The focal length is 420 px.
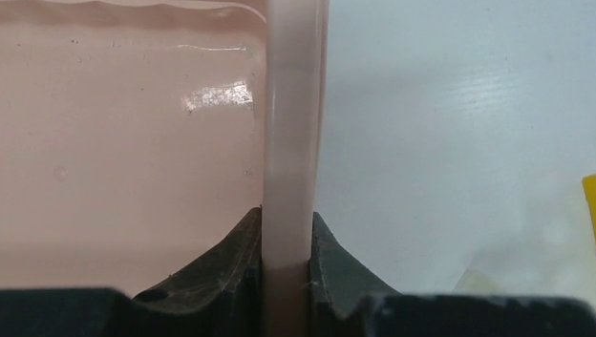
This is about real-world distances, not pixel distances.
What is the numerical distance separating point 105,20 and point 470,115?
0.780 feet

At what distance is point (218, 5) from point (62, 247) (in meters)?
0.17

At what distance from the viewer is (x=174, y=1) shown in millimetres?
235

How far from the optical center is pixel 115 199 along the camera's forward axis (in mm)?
250

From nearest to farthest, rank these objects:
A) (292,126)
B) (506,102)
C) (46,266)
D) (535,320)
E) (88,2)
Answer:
(535,320)
(292,126)
(88,2)
(46,266)
(506,102)

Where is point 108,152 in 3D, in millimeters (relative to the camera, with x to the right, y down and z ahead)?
(-113, -10, 247)

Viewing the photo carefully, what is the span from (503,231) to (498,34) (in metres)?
0.14

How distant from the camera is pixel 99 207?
25.1 centimetres

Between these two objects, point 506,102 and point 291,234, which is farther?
point 506,102

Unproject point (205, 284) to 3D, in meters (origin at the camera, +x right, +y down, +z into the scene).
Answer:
(-0.018, 0.023, 0.081)

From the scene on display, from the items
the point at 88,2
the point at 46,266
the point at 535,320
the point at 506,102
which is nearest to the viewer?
the point at 535,320

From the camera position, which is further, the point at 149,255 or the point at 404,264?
the point at 404,264

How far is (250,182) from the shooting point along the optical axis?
0.817 ft

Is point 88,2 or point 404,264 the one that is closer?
point 88,2

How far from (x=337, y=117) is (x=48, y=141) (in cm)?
17.8

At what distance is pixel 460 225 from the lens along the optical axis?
0.29 m

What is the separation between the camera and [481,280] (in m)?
0.29

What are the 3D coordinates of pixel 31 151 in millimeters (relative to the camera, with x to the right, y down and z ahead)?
(-159, -10, 247)

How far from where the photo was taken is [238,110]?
0.810 ft

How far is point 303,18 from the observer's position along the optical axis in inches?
3.82

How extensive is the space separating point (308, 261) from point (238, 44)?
18.0cm

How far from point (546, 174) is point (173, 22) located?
269 mm

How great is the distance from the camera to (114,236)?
253 mm
